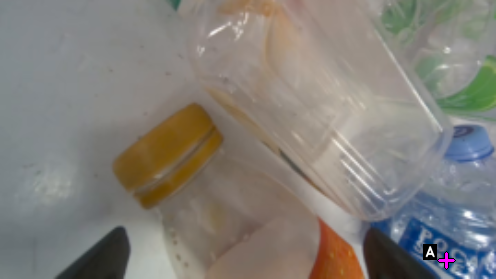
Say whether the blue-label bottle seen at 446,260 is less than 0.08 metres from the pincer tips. no
